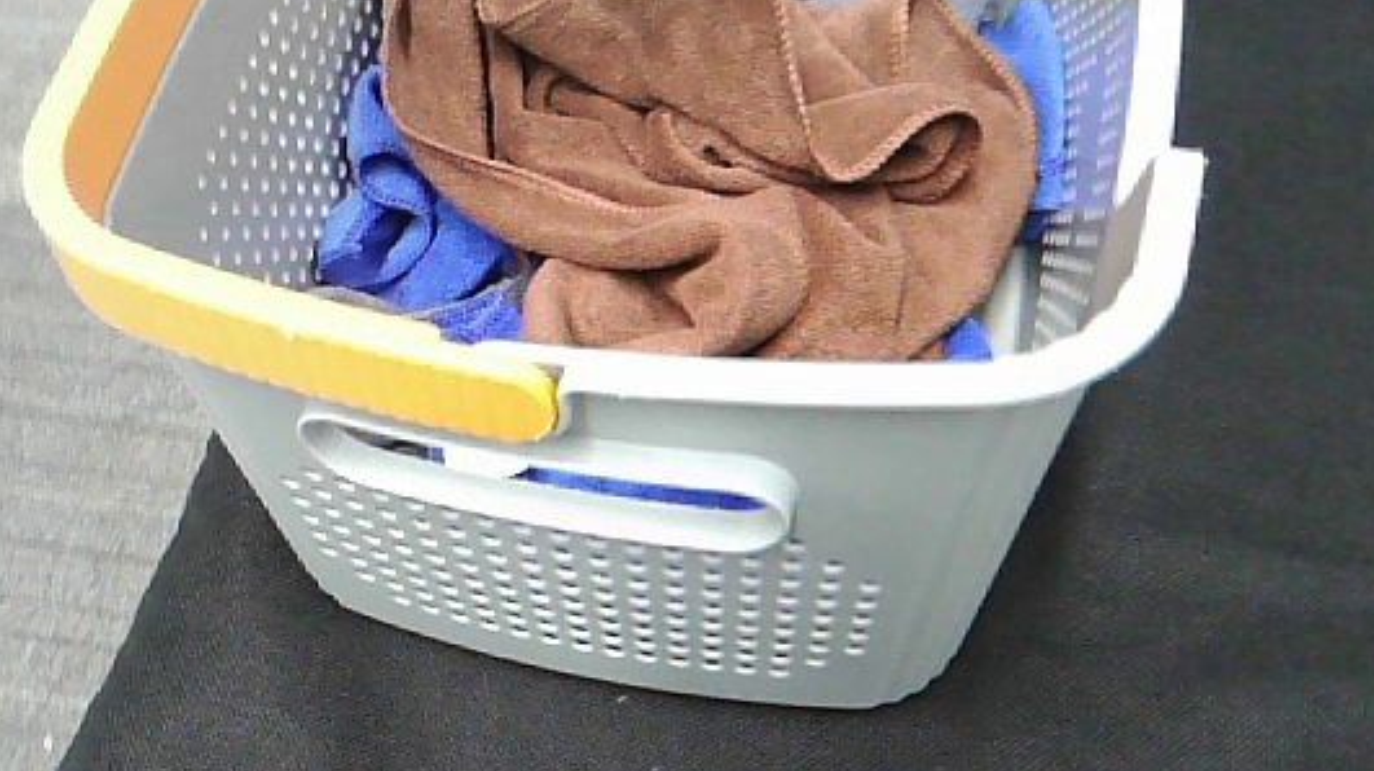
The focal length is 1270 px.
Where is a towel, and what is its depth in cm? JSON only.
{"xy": [730, 174], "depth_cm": 41.3}
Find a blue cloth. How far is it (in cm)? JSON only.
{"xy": [397, 210], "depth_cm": 46.5}
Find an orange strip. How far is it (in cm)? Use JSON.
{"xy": [293, 342], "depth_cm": 27.0}
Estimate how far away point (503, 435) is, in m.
0.27
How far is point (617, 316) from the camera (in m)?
0.40
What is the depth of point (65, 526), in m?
1.35
